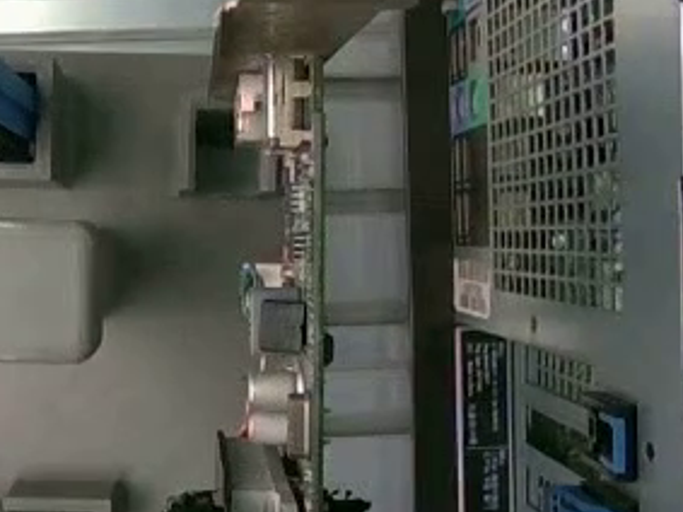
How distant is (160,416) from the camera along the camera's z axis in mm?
328

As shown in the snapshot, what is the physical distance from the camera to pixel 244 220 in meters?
0.331

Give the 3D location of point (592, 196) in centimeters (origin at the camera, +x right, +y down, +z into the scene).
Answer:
(5.5, -1.3, 21.9)

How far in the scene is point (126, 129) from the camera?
32.3 cm

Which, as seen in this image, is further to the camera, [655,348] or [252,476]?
[655,348]

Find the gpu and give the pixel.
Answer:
(285, 274)

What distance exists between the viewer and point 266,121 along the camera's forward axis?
0.152 m

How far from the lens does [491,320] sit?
29.5 centimetres

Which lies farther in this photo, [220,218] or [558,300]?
[220,218]

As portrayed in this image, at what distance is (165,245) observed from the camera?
32.7cm

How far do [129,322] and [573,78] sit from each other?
0.172 metres

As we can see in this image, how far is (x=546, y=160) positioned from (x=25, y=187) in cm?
16.6

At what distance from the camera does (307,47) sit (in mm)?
139

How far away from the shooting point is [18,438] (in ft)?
1.049

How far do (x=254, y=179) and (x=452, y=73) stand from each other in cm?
7.7

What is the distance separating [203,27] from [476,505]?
190mm

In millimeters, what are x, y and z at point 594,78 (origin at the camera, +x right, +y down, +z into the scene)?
(54, -39, 215)

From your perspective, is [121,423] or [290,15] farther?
[121,423]
